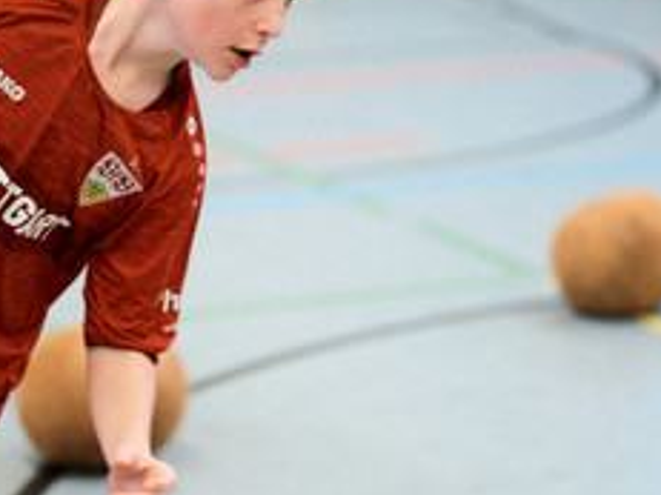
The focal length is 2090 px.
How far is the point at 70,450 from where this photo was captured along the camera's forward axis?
4.84 m

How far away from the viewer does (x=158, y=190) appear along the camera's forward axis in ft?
9.82

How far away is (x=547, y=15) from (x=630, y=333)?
5.67 metres

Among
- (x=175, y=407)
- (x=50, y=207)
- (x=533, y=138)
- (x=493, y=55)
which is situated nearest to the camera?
(x=50, y=207)

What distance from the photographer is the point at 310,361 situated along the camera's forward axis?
5724 millimetres

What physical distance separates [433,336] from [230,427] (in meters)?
0.94

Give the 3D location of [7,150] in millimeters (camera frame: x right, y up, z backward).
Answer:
(-457, 138, -2946)

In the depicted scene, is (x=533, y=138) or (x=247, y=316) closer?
(x=247, y=316)

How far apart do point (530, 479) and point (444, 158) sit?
348 cm

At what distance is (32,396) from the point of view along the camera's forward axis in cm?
484

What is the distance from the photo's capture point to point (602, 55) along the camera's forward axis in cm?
1034

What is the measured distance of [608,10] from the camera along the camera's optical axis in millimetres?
11599

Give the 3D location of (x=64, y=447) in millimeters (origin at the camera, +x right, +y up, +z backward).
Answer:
(-619, -466, -4840)

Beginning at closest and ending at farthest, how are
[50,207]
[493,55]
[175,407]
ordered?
1. [50,207]
2. [175,407]
3. [493,55]

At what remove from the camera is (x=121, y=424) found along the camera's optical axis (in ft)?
9.72

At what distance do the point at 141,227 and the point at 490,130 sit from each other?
5.79 m

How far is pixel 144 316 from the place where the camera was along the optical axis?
9.94ft

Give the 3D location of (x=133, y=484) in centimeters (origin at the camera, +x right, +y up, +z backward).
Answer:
(-27, -32, -281)

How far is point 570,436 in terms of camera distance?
5.14 metres

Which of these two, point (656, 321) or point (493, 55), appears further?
point (493, 55)

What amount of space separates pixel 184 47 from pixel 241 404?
2584 millimetres

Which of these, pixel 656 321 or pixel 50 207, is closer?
pixel 50 207

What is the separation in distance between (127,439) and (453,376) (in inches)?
108
